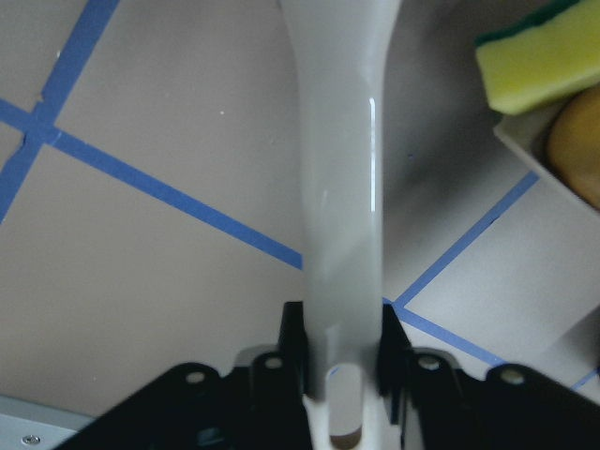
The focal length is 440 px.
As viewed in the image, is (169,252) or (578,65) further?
(169,252)

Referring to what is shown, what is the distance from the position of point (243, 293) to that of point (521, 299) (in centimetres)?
20.6

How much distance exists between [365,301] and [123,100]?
147 millimetres

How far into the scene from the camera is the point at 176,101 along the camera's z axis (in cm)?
20.4

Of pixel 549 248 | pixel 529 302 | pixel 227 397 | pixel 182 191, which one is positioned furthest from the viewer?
pixel 529 302

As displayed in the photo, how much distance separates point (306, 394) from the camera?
134 mm

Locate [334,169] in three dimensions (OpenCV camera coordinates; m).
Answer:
(0.007, -0.015, 0.119)

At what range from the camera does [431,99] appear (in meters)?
0.23

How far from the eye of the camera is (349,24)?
111 millimetres

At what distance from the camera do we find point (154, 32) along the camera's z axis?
0.19m

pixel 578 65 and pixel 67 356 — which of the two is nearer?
pixel 578 65

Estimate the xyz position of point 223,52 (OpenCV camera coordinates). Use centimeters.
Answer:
(-3.8, -7.7, 19.7)

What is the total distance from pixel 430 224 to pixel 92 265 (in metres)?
0.20

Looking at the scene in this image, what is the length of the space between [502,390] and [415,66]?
0.539 ft

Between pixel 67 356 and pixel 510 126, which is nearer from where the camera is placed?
pixel 510 126

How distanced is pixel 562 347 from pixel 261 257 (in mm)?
276

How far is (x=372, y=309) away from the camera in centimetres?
12.9

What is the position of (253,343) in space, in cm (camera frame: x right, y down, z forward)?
(-3.7, 8.1, 29.7)

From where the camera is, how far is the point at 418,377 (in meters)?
0.10

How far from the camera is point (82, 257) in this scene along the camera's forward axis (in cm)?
23.8

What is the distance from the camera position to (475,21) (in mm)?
209

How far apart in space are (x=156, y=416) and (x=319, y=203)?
0.07m

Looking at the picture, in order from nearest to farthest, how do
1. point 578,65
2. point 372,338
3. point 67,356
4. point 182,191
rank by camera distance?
1. point 372,338
2. point 578,65
3. point 182,191
4. point 67,356
